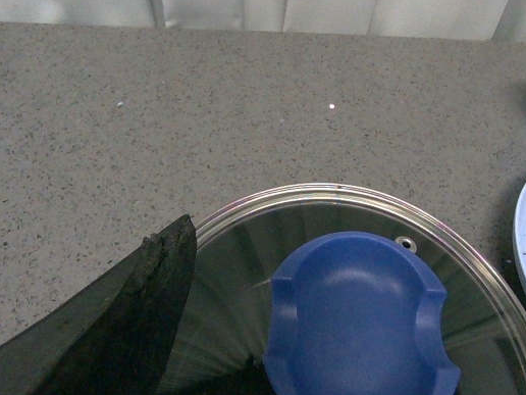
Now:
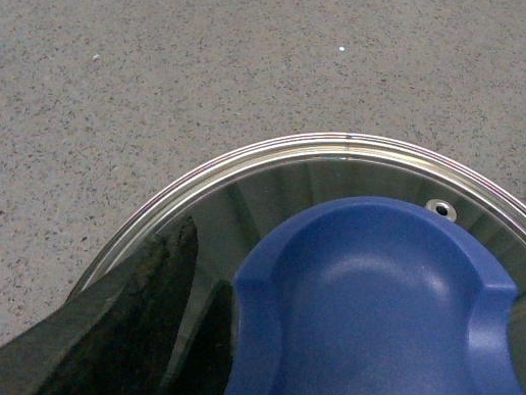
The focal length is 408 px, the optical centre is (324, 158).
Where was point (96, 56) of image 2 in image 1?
[120, 103]
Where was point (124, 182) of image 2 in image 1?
[145, 214]
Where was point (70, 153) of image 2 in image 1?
[98, 187]
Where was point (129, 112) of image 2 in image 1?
[149, 154]
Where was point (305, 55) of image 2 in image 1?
[300, 110]
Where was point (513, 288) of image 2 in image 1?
[444, 292]
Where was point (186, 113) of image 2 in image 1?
[198, 157]
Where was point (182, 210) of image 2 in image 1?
[214, 239]
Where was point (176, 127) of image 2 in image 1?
[190, 168]
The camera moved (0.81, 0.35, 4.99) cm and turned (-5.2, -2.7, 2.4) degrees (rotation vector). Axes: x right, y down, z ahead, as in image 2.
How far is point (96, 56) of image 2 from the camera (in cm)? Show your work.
Same point in image 1: (120, 103)
Lens distortion: small
With the camera's turn undone = (120, 103) rotated by (5.2, 2.7, -2.4) degrees = (138, 75)
Shift in x = 138 - 96 = 42 px
Pixels from centre = 138 - 324 = -186 px
Depth = (focal length * move right - pixels from centre * move ahead) / shift = (408 * 0.81 - (-186) * 4.99) / 42 = (330.48 - (-928.14)) / 42 = 1258.62 / 42 = 30.0 cm
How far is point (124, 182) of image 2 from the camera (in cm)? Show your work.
Same point in image 1: (145, 214)
Lens distortion: small
With the camera's turn undone = (145, 214) rotated by (5.2, 2.7, -2.4) degrees = (171, 183)
Shift in x = 171 - 124 = 47 px
Pixels from centre = 171 - 324 = -153 px
Depth = (focal length * move right - pixels from centre * move ahead) / shift = (408 * 0.81 - (-153) * 4.99) / 47 = (330.48 - (-763.47)) / 47 = 1093.95 / 47 = 23.3 cm
